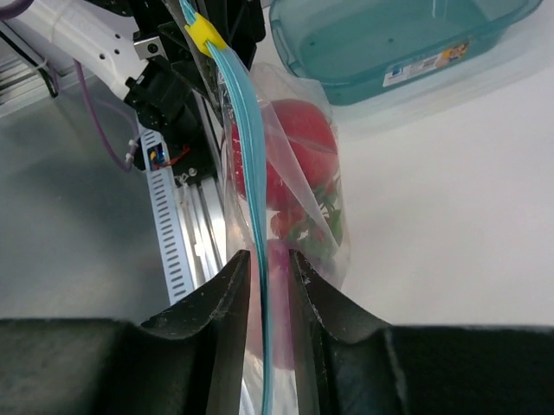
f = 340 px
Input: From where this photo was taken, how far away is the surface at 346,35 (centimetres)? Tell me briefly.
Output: The surface at 346,35 appears at a camera distance of 59.4 centimetres.
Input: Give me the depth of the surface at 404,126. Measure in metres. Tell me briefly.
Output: The camera sees the surface at 404,126 at a depth of 0.501 metres.
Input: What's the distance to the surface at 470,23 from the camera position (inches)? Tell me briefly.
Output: The surface at 470,23 is at a depth of 21.3 inches.
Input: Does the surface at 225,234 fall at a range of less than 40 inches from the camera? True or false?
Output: True.
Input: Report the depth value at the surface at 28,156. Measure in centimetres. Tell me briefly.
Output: Looking through the camera, the surface at 28,156 is about 65.5 centimetres away.
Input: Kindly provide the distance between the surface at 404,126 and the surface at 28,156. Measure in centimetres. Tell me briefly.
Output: The Euclidean distance from the surface at 404,126 to the surface at 28,156 measures 69.2 centimetres.
